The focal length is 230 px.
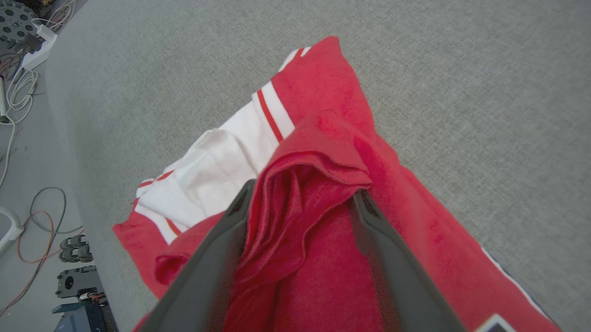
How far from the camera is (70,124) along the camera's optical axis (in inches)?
10.09

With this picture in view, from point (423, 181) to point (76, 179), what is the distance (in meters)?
0.32

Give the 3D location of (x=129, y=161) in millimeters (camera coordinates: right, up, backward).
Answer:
(-146, 4, -198)

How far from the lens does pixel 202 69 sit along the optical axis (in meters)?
0.19

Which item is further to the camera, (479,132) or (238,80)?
(238,80)

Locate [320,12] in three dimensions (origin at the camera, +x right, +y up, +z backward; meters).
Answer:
(0.021, 0.119, -0.174)

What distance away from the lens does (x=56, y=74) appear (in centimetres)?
30.0

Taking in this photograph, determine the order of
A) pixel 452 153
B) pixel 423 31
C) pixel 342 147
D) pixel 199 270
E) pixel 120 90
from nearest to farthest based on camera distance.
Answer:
pixel 199 270, pixel 342 147, pixel 452 153, pixel 423 31, pixel 120 90

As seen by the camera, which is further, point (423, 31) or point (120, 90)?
point (120, 90)

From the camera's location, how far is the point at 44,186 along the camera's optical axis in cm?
83.3

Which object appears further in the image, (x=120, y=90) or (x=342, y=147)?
(x=120, y=90)

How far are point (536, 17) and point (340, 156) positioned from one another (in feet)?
0.55

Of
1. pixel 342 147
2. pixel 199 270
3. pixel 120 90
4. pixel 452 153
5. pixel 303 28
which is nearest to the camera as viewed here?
pixel 199 270

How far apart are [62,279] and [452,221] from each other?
65.0 cm

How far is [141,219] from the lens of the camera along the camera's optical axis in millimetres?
160

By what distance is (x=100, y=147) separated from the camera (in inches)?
8.68

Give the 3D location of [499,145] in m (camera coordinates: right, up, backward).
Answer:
(0.108, 0.010, -0.115)

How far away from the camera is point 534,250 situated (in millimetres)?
99

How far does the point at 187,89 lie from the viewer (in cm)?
19.3

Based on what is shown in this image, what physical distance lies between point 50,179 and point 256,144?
1.16 meters

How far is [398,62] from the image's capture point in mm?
144

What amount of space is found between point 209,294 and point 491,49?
19.2cm

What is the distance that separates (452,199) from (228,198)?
0.398 ft
